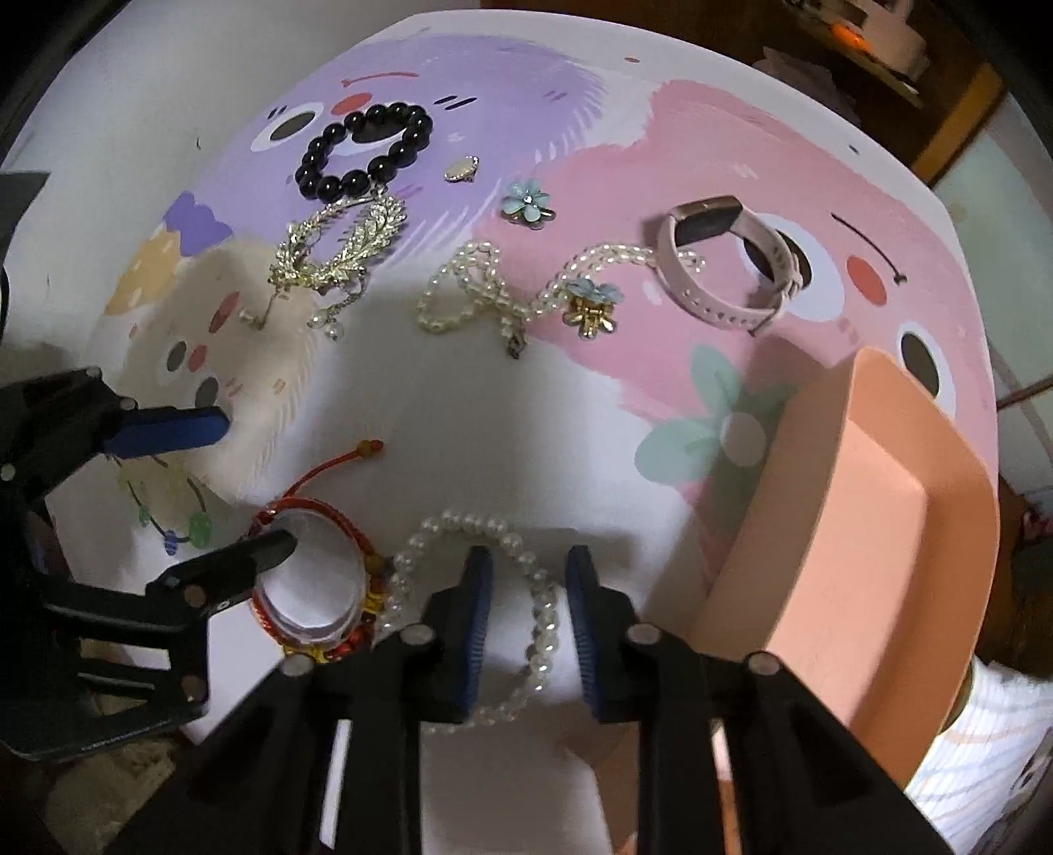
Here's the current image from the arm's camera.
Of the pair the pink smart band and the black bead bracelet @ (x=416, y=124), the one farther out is the black bead bracelet.
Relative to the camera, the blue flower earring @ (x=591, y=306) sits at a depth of 14 centimeters.
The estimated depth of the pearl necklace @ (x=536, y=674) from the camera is 12 centimeters.
